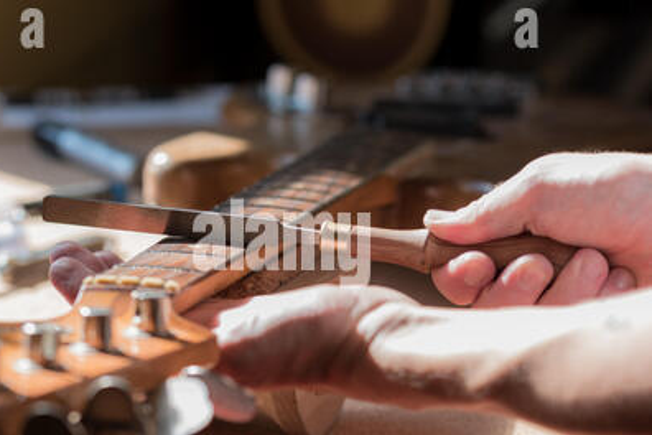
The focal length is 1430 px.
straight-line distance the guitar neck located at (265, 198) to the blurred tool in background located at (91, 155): 56.8cm
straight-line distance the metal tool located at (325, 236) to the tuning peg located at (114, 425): 18.3cm
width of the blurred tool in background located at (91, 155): 2.8cm
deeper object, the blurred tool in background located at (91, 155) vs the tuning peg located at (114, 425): the blurred tool in background
